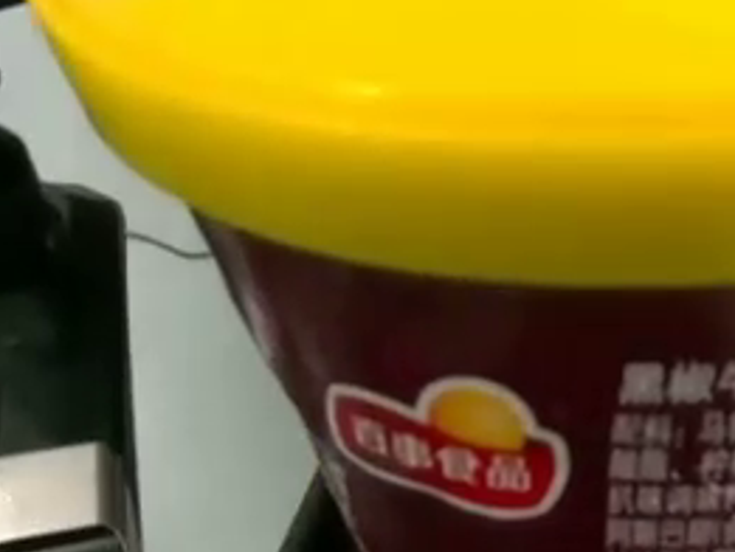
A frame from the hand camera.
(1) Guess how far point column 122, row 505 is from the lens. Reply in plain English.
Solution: Point column 122, row 505 sits 45.9 centimeters from the camera.
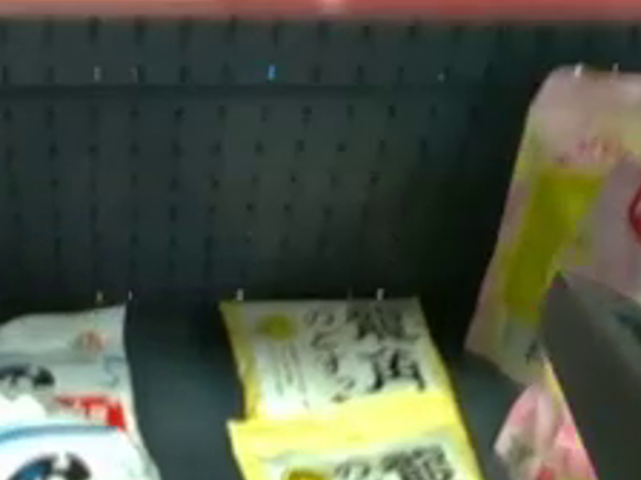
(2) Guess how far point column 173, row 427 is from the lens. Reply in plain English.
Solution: Point column 173, row 427 sits 52.6 centimeters from the camera.
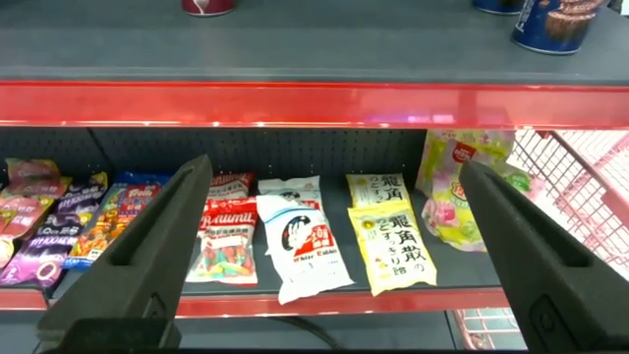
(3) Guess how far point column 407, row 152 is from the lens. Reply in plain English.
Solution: Point column 407, row 152 sits 69.4 centimeters from the camera.
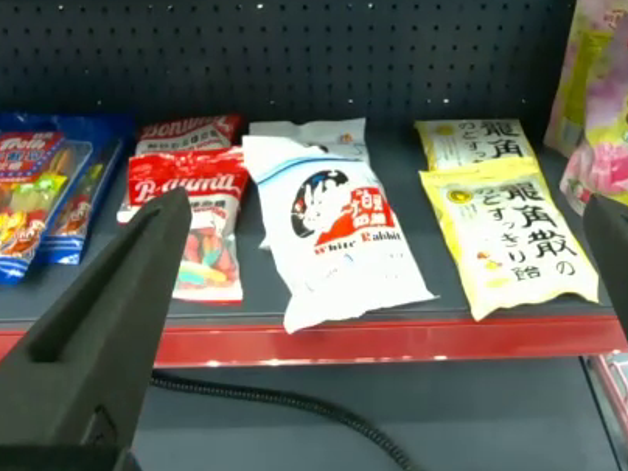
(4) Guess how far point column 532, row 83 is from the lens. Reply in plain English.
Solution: Point column 532, row 83 sits 56.8 centimeters from the camera.
